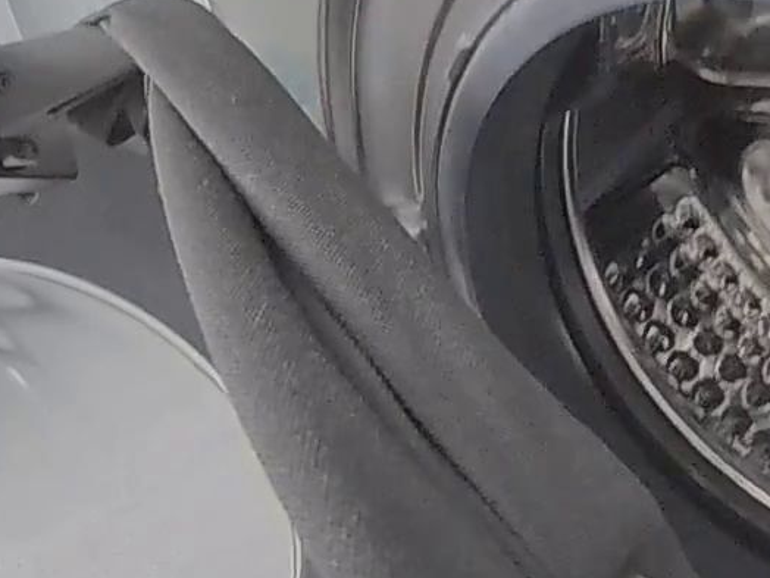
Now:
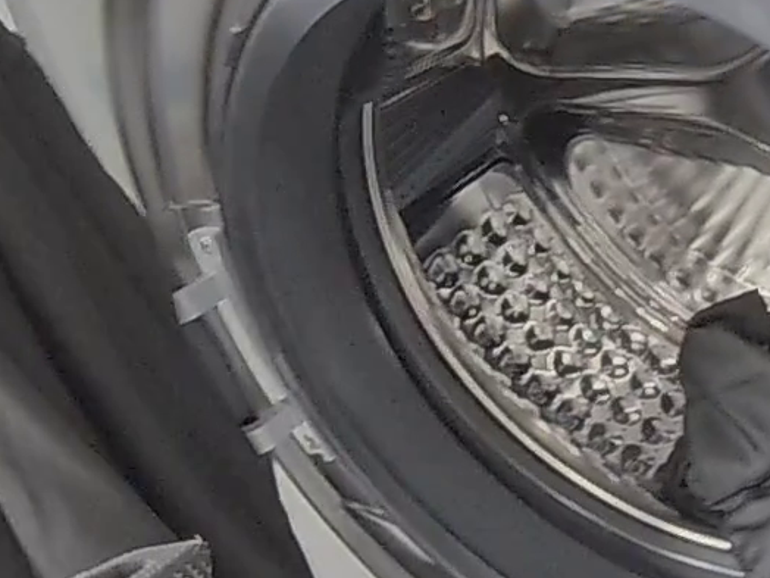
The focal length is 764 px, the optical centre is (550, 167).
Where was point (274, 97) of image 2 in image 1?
[491, 112]
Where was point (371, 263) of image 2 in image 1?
[562, 269]
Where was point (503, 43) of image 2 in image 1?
[681, 48]
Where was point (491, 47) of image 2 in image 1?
[669, 52]
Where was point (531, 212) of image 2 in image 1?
[703, 216]
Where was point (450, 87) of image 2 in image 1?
[631, 91]
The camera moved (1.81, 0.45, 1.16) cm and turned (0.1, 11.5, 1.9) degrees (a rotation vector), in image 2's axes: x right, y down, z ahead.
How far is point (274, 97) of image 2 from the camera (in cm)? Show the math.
Same point in image 1: (491, 112)
Lens distortion: too large to triangulate
Depth ~ 24.9 cm
